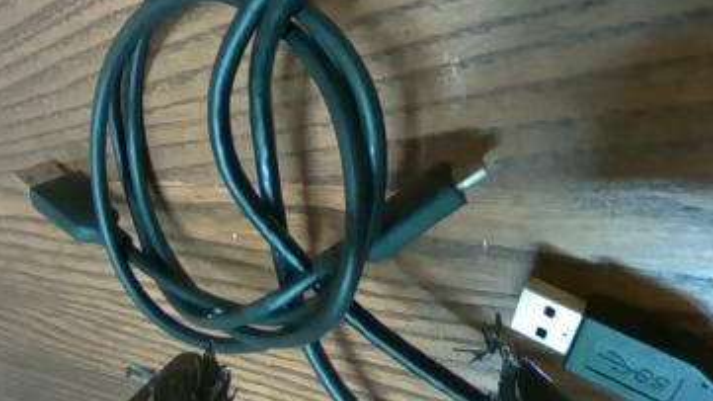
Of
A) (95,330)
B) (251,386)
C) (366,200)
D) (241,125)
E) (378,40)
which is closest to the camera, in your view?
(366,200)

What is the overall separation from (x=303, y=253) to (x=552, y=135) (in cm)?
5.7

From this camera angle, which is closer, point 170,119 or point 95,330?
point 170,119

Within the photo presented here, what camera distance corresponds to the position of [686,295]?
11.7 cm

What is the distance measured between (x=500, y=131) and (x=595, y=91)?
0.064 feet

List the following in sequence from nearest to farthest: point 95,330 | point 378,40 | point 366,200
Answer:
point 366,200
point 378,40
point 95,330

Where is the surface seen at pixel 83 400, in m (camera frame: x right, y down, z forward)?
(-0.104, 0.076, 0.250)

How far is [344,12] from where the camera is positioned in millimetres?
133

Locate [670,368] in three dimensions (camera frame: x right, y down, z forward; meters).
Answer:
(0.055, 0.029, 0.113)

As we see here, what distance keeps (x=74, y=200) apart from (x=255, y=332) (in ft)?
0.25

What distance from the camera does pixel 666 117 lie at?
108mm

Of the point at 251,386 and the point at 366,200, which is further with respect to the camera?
the point at 251,386

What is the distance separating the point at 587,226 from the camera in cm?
12.2

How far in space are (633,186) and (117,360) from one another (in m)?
0.18

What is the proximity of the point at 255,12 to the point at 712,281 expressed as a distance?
94mm

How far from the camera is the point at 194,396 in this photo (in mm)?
80

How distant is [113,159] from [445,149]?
106mm

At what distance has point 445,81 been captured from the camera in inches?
4.98

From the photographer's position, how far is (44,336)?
25.1 cm

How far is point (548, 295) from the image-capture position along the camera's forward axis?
12.4 cm

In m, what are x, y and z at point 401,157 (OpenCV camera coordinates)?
(0.010, -0.010, 0.138)

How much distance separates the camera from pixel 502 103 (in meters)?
0.12

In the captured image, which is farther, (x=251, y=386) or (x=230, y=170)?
(x=251, y=386)
